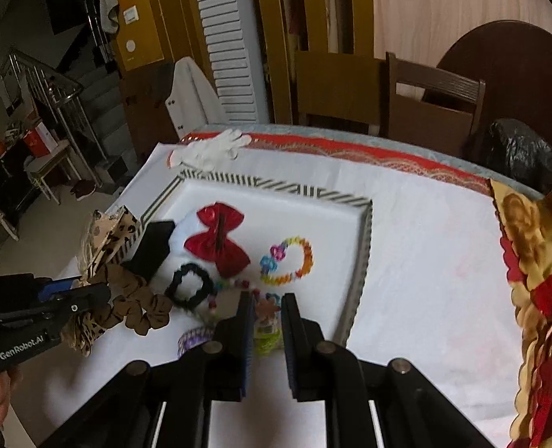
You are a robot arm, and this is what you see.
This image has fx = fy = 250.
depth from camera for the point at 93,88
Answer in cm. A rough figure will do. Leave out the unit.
205
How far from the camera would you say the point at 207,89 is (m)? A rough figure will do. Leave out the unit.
0.90
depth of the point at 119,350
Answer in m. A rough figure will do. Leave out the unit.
0.24
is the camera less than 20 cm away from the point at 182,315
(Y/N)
N
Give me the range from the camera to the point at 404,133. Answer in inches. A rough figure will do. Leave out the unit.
30
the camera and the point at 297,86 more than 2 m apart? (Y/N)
N
